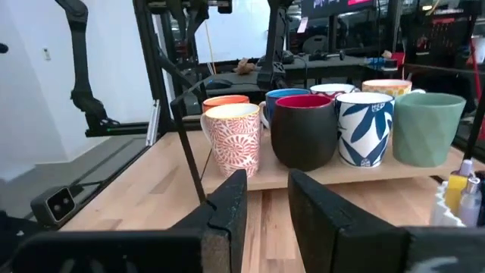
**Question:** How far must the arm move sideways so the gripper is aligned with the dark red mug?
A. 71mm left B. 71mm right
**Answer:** B

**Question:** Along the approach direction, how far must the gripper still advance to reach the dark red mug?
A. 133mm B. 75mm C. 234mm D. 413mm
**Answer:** C

